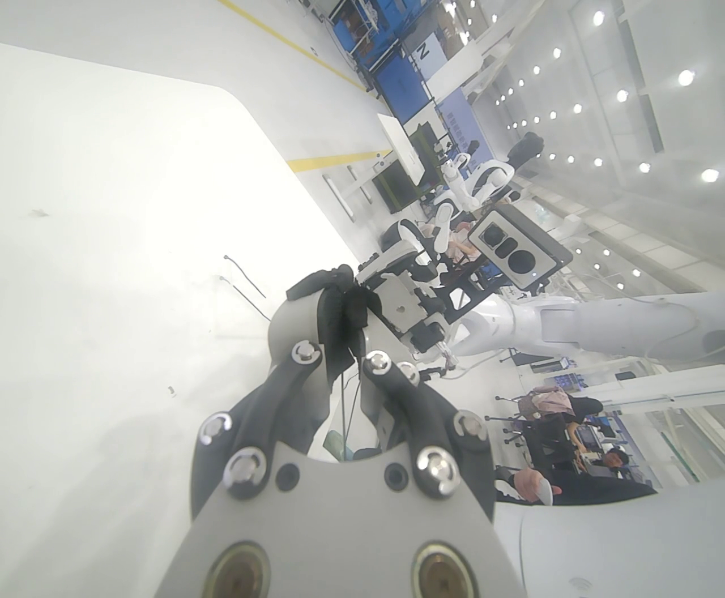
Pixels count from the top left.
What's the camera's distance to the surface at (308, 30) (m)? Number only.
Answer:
3.833
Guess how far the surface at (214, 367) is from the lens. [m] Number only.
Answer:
0.305
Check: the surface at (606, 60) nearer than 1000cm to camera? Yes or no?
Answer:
Yes
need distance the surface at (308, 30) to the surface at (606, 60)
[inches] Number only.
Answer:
189.9
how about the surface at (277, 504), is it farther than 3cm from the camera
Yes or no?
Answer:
Yes
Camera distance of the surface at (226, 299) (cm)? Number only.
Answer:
35.4
